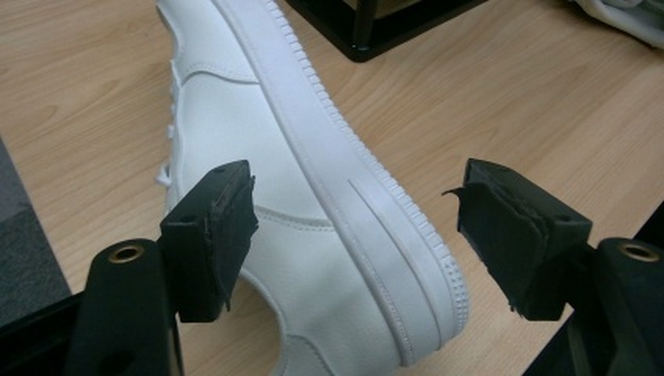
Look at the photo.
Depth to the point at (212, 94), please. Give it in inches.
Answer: Around 6.4 inches.
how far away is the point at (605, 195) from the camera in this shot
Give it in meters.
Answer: The point at (605, 195) sits about 0.265 meters away.
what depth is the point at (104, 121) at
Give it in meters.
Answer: 0.260 meters, roughly.
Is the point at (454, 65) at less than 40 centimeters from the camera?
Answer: Yes.
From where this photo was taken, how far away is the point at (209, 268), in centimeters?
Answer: I'd say 7.4 centimeters.
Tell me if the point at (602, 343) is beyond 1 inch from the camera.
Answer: Yes.
